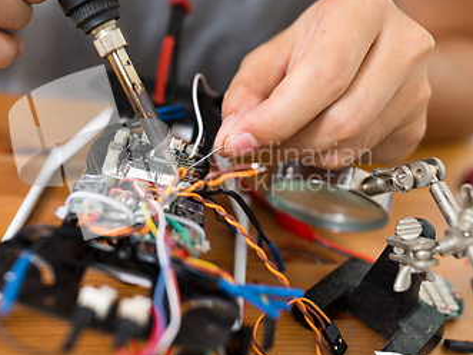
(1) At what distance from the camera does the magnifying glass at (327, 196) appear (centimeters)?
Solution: 24.1 cm.
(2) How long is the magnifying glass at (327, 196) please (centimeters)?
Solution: 5.8 cm.
